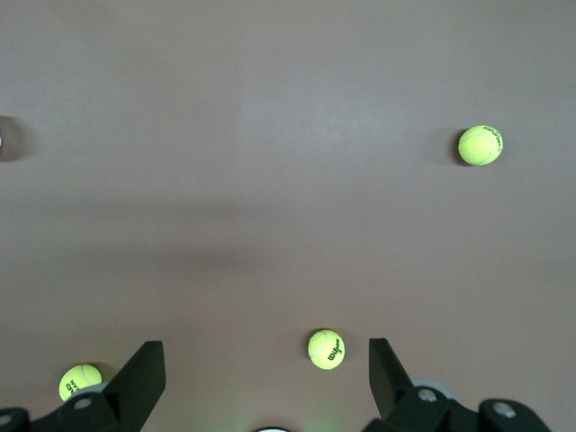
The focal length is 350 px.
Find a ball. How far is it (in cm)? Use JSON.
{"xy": [327, 350], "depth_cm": 62.8}
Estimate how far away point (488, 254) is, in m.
0.659
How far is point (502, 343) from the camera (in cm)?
69.3
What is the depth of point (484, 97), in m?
0.606
